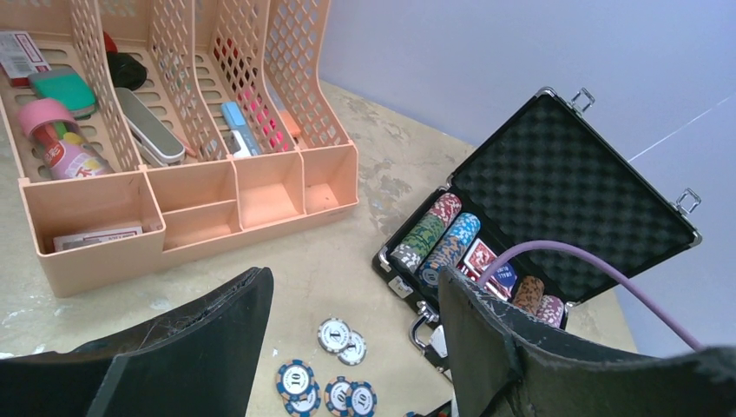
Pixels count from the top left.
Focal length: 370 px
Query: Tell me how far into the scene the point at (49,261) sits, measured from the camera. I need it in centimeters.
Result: roughly 27.0 centimeters
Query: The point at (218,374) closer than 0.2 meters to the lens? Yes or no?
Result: yes
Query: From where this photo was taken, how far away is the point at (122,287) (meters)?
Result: roughly 0.352 meters
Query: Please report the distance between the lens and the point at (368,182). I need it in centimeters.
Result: roughly 59.0 centimeters
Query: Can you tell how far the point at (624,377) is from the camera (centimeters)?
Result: roughly 4.4 centimeters
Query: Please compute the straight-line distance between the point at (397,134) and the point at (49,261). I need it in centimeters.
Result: roughly 53.9 centimeters
